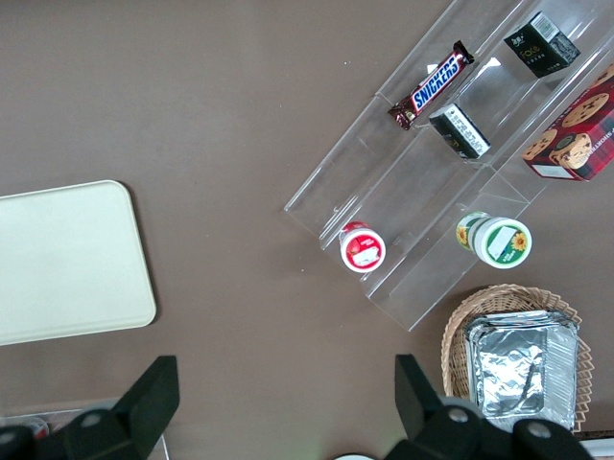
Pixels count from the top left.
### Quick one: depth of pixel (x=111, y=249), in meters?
0.62

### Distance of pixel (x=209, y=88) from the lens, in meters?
0.57

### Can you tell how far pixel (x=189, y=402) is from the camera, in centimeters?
68

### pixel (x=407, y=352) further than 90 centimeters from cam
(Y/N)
N

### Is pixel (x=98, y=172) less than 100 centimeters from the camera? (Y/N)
Y

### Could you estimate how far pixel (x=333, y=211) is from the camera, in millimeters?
604

